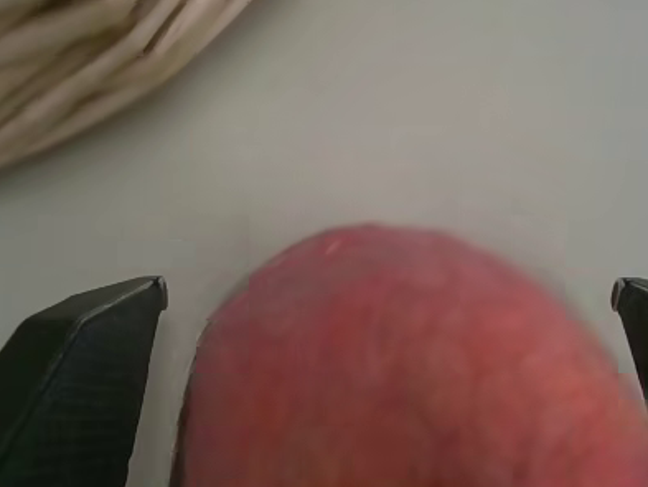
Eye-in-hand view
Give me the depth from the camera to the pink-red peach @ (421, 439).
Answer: The depth of the pink-red peach @ (421, 439) is 65mm.
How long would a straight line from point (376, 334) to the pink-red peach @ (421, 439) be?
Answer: distance from point (376, 334) to the pink-red peach @ (421, 439) is roughly 14mm
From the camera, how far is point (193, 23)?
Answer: Measured from the camera, point (193, 23) is 110mm away.
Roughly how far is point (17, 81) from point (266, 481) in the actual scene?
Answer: In the real scene, point (17, 81) and point (266, 481) are separated by 74mm, point to point.
